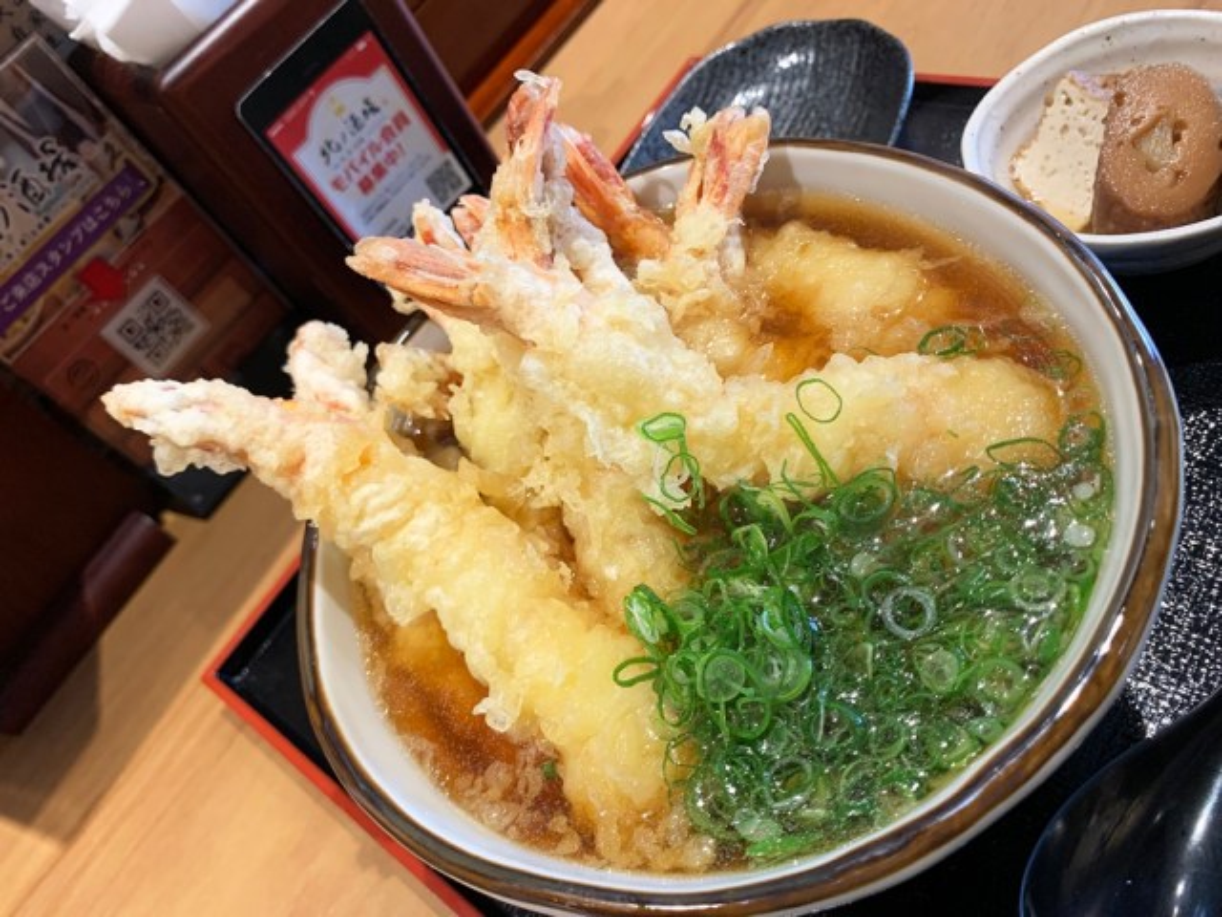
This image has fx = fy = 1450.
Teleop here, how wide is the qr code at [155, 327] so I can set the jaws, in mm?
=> 27 mm.
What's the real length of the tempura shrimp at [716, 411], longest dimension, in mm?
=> 163 mm.
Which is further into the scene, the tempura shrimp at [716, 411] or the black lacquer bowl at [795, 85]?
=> The black lacquer bowl.
